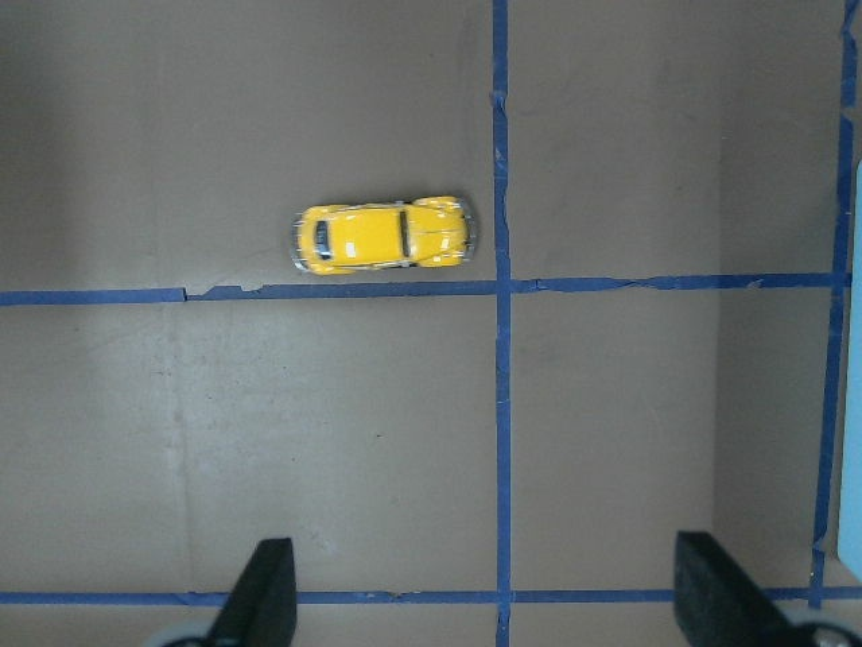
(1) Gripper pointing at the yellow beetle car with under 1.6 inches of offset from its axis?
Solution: Nope
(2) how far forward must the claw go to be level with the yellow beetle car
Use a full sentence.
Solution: Looking down the gripper's axis, the fingertips are behind the yellow beetle car by 11.0 inches.
